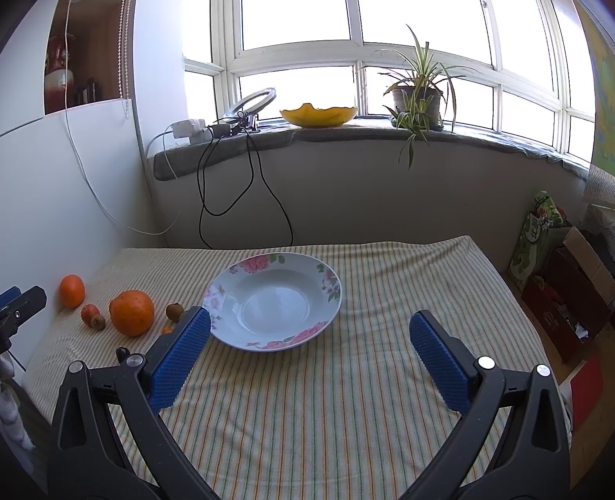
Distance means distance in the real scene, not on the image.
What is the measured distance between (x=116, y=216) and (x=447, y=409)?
2.461 feet

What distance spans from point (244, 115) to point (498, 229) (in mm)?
888

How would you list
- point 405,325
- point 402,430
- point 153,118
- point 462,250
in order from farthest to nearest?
point 153,118 > point 462,250 > point 405,325 > point 402,430

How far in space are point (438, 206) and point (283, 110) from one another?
46.2cm

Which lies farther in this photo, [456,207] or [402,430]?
[456,207]

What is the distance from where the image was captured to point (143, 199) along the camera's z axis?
0.590 meters

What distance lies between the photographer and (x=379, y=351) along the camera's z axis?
0.241 meters

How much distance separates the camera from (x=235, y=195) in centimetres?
59.4

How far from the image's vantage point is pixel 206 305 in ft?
0.925

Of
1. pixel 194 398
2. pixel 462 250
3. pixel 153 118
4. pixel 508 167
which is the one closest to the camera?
pixel 194 398

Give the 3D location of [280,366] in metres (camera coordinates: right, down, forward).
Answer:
(-0.029, 0.125, 0.238)

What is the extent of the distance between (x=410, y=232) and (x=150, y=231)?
759 mm

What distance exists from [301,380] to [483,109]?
1631 mm

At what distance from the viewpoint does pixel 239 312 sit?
0.302 m

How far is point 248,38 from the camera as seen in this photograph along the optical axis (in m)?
0.905

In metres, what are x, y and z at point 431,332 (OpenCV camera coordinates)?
(0.049, 0.033, 0.083)

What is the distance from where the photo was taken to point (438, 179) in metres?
0.522

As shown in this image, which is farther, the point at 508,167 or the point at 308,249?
the point at 508,167

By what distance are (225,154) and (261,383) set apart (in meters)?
0.511

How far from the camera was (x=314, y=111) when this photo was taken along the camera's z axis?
1.531 ft

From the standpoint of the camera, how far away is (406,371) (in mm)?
213

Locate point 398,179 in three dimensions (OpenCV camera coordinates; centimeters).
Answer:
(22.0, -17.0, 53.7)
